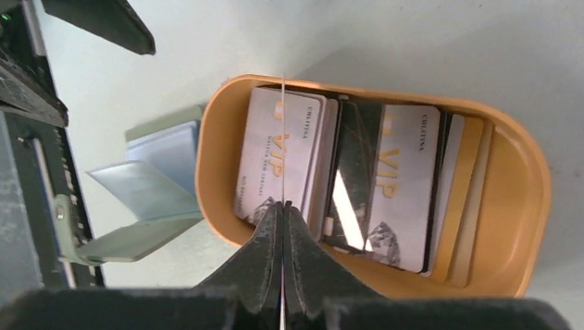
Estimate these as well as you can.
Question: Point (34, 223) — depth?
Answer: ~0.483 m

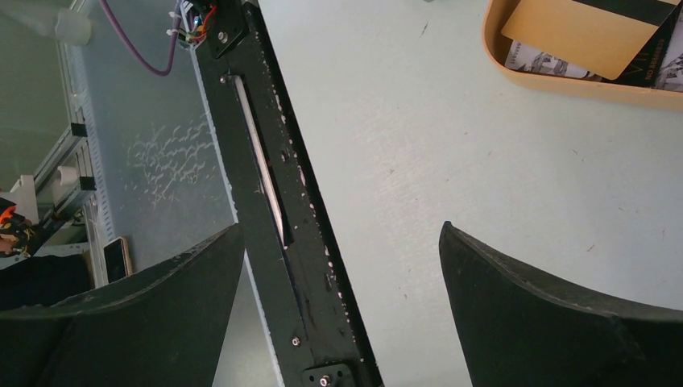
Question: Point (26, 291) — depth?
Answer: ~0.775 m

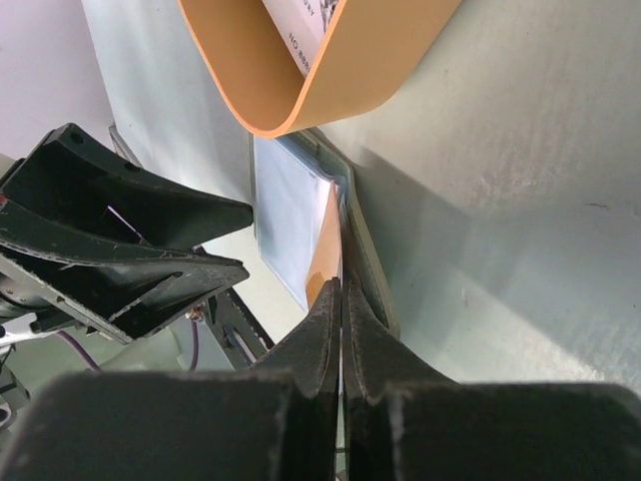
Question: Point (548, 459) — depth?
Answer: ~0.028 m

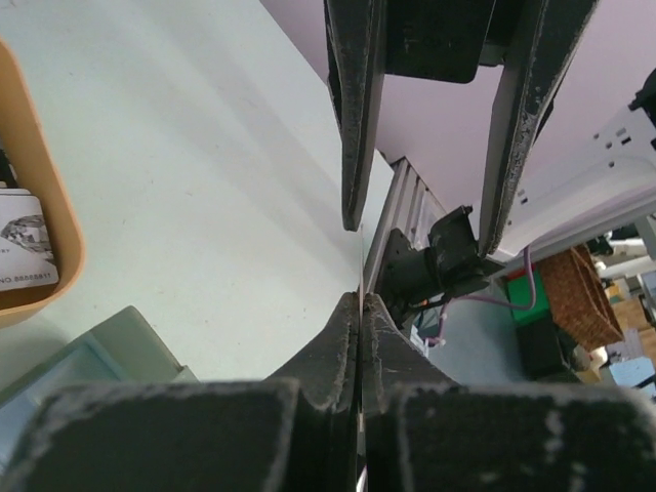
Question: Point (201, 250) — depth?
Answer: ~0.381 m

